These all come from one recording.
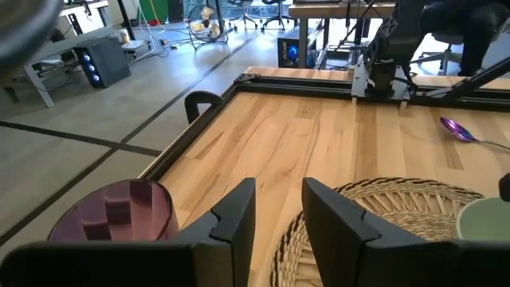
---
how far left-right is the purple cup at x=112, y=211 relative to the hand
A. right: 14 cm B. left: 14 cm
B. left: 14 cm

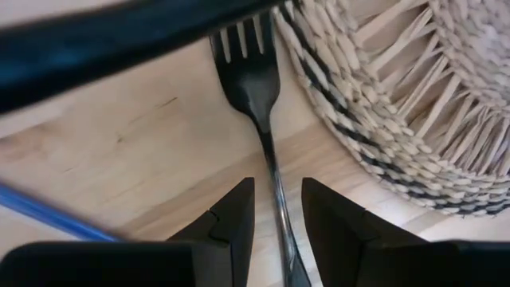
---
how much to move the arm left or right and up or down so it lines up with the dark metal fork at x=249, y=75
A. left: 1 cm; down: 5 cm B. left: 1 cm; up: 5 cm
B. left: 1 cm; up: 5 cm

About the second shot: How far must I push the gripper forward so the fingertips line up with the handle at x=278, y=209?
3 cm

